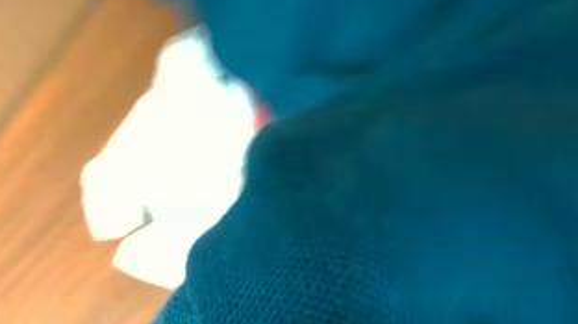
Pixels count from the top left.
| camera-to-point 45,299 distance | 409 mm |
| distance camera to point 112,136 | 416 mm |
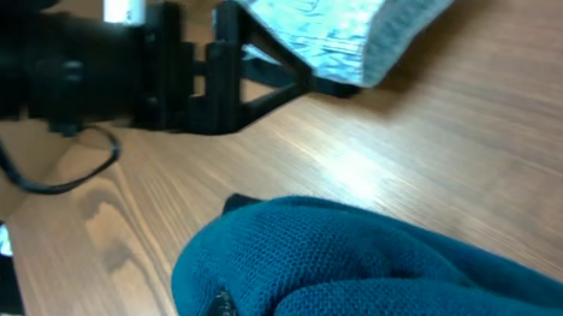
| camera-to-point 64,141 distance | 705 mm |
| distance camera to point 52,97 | 177 mm |
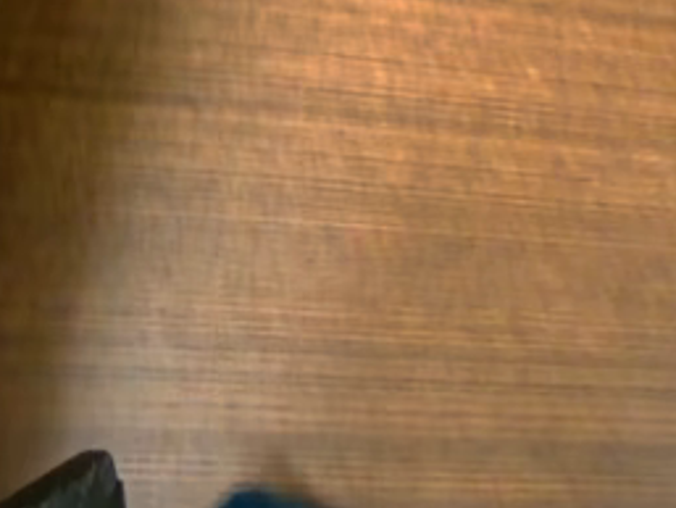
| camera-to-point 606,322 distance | 148 mm |
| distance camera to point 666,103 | 157 mm |
